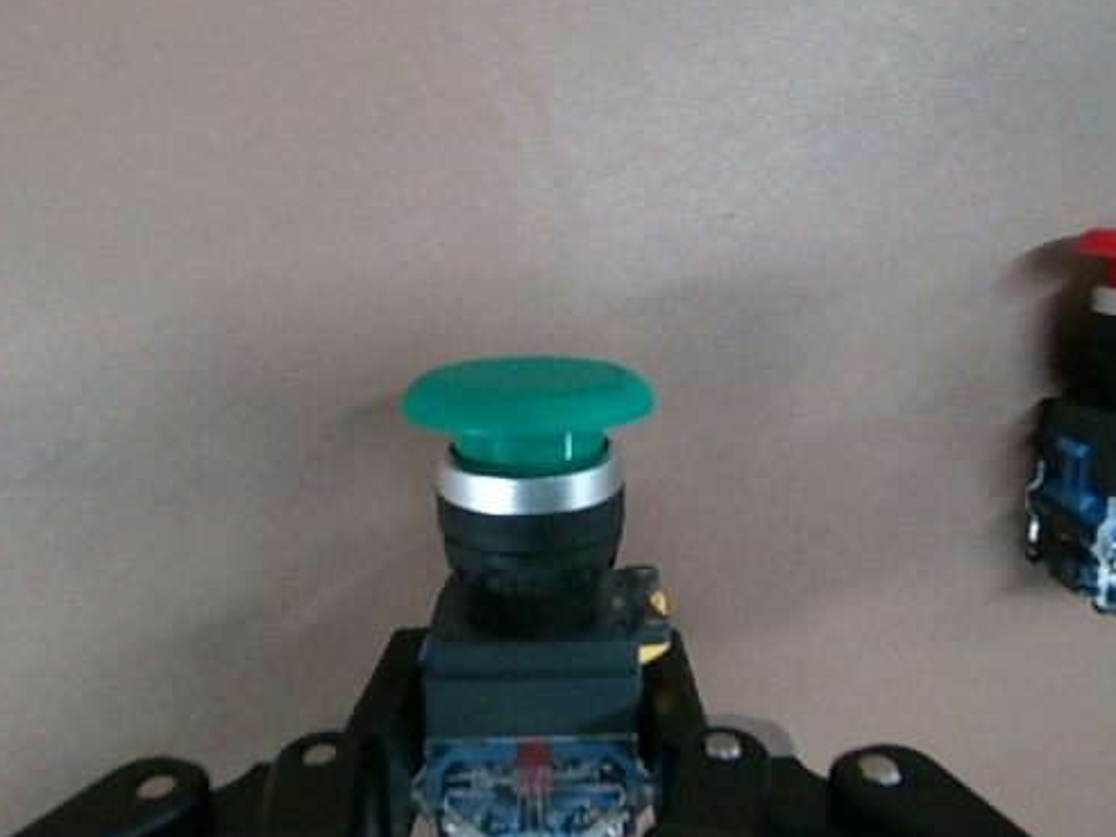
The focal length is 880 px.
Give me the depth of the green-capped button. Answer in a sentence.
In this image, the depth of the green-capped button is roughly 121 millimeters.
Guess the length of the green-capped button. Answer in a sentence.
The length of the green-capped button is about 34 millimeters.
